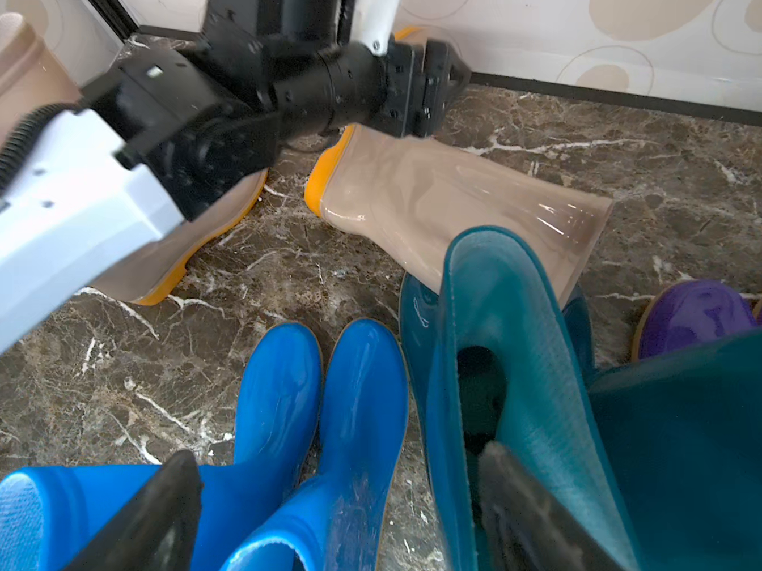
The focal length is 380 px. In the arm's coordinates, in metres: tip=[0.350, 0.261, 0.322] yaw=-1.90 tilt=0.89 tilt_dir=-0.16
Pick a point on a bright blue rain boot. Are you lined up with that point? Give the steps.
Bright blue rain boot: at (365, 410)
Going straight down, the gripper lands at: (401, 439)
Error right in the picture ≈ -0.030 m
Error up in the picture ≈ 0.023 m
Picture right, in the arm's axes = (cos(yaw), sin(yaw)) = (cos(-1.90), sin(-1.90)) = (-0.323, -0.946)
Picture up, in the arm's axes = (-sin(yaw), cos(yaw)) = (0.946, -0.323)
Move = error right * picture right + error up * picture up = -0.030 * (-0.323, -0.946) + 0.023 * (0.946, -0.323) = (0.031, 0.021) m
Target = tip + move = (0.350, 0.261) + (0.031, 0.021) = (0.381, 0.282) m
Length of the move = sqrt(0.031^2 + 0.021^2) = 0.037 m
Lined up (within 0.02 m)? 0.037 >= 0.02, so no
